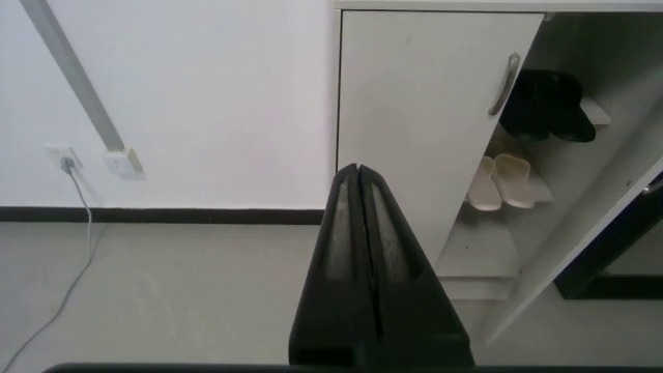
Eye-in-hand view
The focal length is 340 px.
Question: The cabinet at (x=415, y=104) and point (x=252, y=52): which is further from the camera?
Answer: point (x=252, y=52)

Question: Point (x=564, y=264) and point (x=179, y=248): which is further from the camera?
Answer: point (x=179, y=248)

Question: Point (x=62, y=107) and point (x=620, y=31): which is further from the camera?
Answer: point (x=62, y=107)

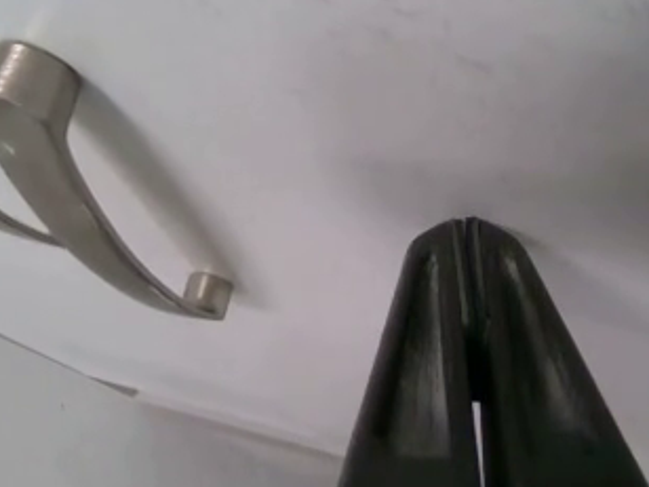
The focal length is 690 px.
Question: Point (x=574, y=218) and point (x=218, y=142): which is further from the camera?
Answer: point (x=218, y=142)

Question: Point (x=64, y=403) and point (x=647, y=298): which is further from the camera?
Answer: point (x=64, y=403)

Question: Point (x=536, y=228) and point (x=340, y=224): which is further from the camera?
Answer: point (x=340, y=224)

